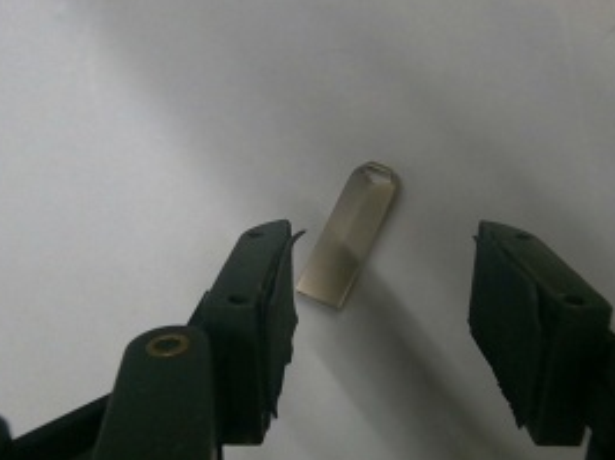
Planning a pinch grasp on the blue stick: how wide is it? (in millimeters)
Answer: I don't see the blue stick anywhere in the frame.
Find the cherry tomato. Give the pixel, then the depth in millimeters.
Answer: No cherry tomato in view, so I can't say.
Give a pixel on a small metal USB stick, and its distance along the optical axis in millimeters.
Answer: (350,236), 126 millimetres
